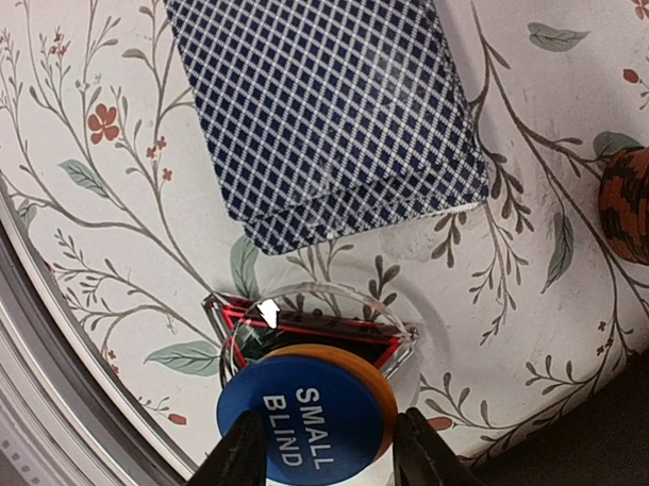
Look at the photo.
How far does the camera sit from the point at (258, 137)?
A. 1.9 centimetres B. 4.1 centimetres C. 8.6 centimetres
C
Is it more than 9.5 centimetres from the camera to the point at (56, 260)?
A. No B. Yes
B
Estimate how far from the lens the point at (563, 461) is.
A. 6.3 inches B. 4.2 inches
B
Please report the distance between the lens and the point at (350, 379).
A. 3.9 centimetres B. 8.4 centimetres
B
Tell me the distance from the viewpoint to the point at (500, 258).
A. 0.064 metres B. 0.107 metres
B
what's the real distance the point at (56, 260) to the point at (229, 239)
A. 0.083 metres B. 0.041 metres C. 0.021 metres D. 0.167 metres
A
